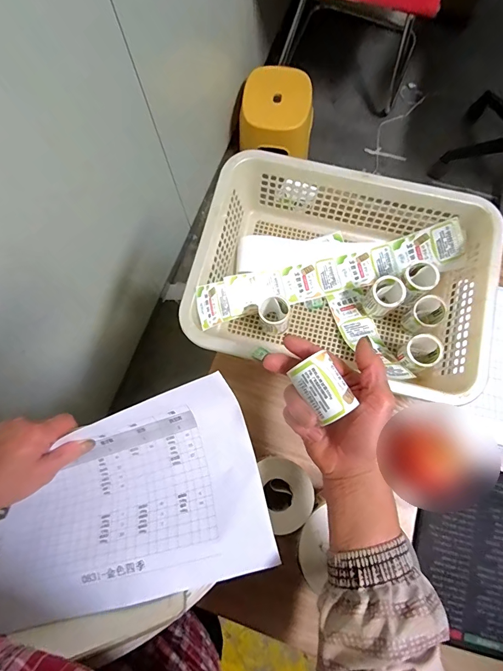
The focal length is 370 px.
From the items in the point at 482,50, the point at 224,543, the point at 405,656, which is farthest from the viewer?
the point at 482,50

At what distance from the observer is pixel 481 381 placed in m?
0.404

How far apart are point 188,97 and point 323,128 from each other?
21.26 inches

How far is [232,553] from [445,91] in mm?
1864

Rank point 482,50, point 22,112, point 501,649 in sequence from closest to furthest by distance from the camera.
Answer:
1. point 501,649
2. point 22,112
3. point 482,50

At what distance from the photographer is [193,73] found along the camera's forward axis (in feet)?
3.999

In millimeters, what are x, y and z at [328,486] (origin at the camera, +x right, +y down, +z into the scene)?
(67, 132, 314)

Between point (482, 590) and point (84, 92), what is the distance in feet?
4.061

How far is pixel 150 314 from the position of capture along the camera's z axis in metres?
1.184

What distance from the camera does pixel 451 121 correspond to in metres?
1.506

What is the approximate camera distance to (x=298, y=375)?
0.304m

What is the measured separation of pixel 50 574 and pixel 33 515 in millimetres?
73

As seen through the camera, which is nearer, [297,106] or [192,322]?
[192,322]

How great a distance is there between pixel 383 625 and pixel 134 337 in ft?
3.455

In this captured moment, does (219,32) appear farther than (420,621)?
Yes

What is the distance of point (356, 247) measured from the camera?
0.540 meters

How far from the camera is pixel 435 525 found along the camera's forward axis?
1.461ft

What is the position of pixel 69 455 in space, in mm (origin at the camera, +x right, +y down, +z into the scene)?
(-191, 127, 385)

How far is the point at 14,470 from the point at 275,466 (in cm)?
26.0

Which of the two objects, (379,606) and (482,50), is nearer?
(379,606)

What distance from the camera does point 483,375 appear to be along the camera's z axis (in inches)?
16.03

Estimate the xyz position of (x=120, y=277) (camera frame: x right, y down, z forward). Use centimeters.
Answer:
(-35.0, -15.3, 100.2)

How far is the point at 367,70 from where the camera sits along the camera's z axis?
4.914 ft
